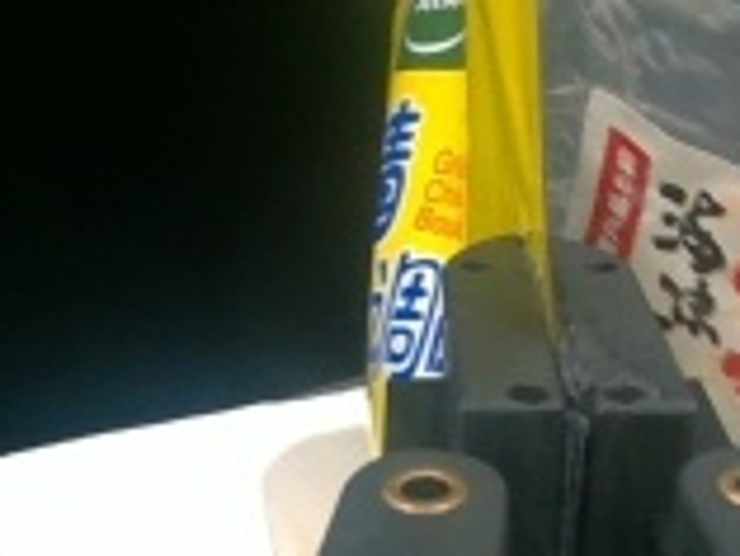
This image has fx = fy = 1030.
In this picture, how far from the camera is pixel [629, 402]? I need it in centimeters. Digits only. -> 7.9
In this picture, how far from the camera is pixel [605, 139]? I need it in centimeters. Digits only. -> 21.0
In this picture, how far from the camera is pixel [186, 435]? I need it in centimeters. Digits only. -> 46.4
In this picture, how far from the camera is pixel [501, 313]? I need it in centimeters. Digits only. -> 9.5
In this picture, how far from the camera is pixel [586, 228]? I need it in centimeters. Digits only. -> 22.6
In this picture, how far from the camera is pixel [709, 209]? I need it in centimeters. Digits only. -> 19.6
